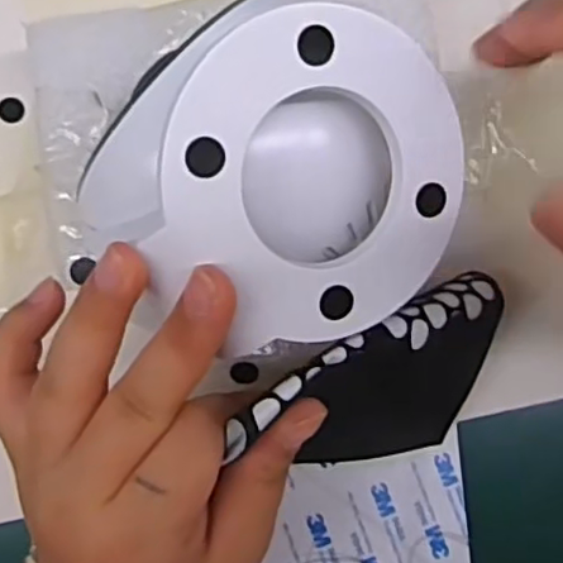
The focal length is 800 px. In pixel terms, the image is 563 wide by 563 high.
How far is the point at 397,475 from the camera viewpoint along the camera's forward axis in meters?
0.31

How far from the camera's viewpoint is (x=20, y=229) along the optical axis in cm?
32.5

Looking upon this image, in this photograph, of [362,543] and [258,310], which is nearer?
[258,310]

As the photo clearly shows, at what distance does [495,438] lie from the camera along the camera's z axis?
1.229 feet

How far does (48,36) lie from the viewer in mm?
298

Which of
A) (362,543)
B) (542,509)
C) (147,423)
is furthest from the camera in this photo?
(542,509)

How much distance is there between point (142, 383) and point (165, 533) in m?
0.04

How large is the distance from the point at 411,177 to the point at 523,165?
12.0 centimetres

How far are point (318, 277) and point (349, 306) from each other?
0.01m

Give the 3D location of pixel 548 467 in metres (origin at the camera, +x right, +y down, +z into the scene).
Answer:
(0.124, 0.086, 0.363)

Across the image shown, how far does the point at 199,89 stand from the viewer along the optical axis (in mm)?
192

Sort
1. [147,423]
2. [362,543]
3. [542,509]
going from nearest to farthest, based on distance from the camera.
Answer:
[147,423] < [362,543] < [542,509]

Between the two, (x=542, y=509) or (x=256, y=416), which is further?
(x=542, y=509)

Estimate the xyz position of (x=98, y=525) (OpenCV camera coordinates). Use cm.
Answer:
(-4.8, 6.4, 20.9)

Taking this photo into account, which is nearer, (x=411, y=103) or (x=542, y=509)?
(x=411, y=103)

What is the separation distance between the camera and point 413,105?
8.52 inches

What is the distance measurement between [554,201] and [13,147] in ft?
0.74

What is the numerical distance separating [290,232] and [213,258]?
34mm

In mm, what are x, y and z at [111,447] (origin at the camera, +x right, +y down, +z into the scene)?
(-44, 43, 209)

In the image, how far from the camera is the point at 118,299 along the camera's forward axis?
0.661 ft

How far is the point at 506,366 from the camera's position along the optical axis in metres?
0.32

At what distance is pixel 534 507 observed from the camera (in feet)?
1.19
